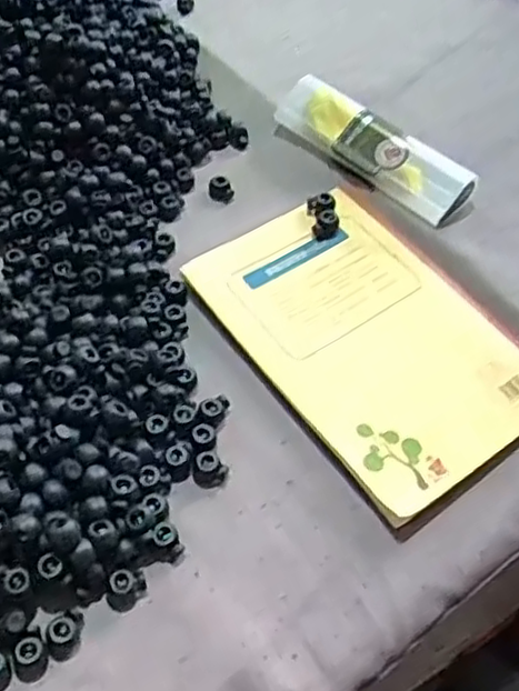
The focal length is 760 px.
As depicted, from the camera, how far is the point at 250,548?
0.401 meters

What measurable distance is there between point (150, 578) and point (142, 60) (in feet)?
1.265

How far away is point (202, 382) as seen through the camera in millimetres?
450

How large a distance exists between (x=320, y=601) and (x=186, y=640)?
68mm

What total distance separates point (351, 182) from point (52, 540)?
316mm

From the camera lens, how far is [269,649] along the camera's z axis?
0.368 meters

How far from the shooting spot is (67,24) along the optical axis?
0.538 metres

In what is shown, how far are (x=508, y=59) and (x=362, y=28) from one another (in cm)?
13.4

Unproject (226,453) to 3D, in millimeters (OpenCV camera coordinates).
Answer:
(-19, 59, 427)

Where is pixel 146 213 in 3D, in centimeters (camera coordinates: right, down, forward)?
(-7.8, -9.1, 51.8)

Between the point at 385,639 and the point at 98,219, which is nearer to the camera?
the point at 385,639

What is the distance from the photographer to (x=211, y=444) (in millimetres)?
425

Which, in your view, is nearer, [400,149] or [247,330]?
[247,330]

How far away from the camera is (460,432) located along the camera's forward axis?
17.09 inches

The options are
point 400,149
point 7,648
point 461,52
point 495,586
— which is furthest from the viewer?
point 495,586

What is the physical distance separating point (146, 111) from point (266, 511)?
30.5 centimetres

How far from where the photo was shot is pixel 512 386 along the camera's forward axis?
0.455 meters

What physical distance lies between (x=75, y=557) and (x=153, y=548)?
0.042m

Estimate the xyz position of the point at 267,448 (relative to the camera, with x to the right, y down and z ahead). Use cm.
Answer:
(0.4, 5.7, 43.4)

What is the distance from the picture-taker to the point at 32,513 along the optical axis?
0.371 meters

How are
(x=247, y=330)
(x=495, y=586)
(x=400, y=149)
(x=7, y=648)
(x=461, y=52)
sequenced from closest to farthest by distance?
(x=7, y=648) < (x=247, y=330) < (x=400, y=149) < (x=461, y=52) < (x=495, y=586)

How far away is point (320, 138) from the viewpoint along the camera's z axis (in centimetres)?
55.4

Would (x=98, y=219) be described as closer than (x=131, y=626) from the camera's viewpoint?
No
